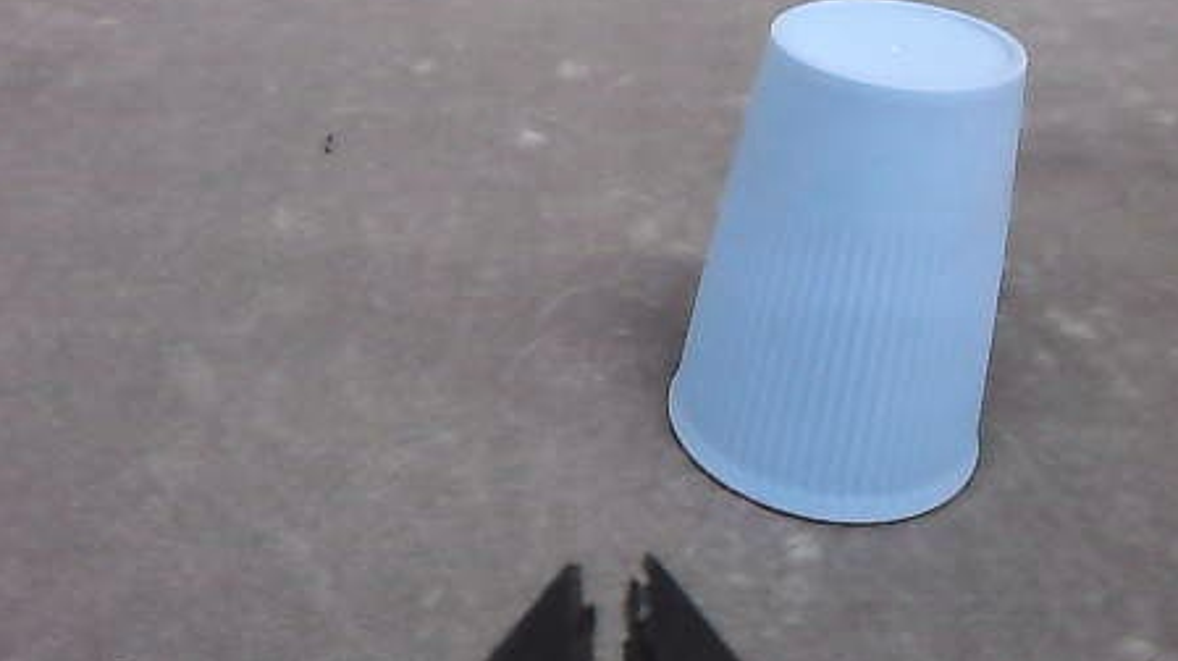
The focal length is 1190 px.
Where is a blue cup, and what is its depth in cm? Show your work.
Position in the image: (830, 376)
Endpoints: (811, 518), (879, 1)
Apparent size = √((879 − 811)² + (518 − 1)²) = 521 px
True size ≈ 12.7 cm
Distance from the camera = focal length × true size / apparent size = 1190 × 12.7 / 521 = 29.0 cm
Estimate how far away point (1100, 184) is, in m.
0.469
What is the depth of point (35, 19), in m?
0.542
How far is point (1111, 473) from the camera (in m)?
0.322
